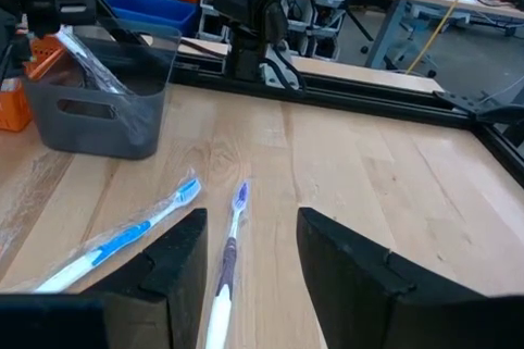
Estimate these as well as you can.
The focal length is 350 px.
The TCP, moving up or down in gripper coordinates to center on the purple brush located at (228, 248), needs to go 12 cm down.
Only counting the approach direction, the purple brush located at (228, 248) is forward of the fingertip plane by 16 cm.
